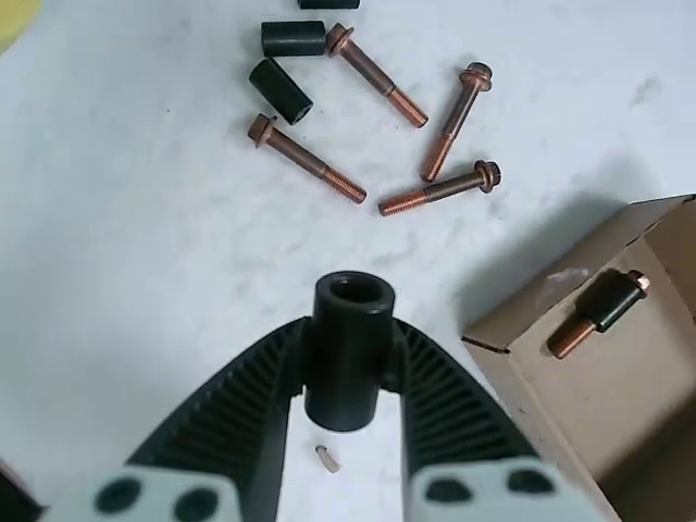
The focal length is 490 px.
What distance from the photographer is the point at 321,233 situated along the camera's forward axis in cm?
27.8

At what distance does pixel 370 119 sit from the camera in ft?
0.938

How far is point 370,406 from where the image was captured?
0.418 feet

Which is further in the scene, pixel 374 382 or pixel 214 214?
pixel 214 214

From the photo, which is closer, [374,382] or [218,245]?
[374,382]

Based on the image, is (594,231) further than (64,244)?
Yes

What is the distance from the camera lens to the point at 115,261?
254 millimetres

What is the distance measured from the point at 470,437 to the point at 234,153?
0.216m

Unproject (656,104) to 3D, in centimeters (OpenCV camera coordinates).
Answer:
(20.7, -9.8, 32.7)

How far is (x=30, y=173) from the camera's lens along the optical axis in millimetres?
247

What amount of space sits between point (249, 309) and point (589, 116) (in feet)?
0.799

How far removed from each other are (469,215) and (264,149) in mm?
127

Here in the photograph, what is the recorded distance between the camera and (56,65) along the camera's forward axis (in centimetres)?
25.1

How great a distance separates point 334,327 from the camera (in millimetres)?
115

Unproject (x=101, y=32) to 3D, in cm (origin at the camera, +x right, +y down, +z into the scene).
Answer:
(-12.5, -11.4, 25.6)

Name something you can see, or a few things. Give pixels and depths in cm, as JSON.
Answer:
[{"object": "upright sleeve", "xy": [349, 364], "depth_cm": 11.8}]

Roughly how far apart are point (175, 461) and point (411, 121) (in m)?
0.241

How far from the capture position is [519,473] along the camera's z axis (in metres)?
0.079
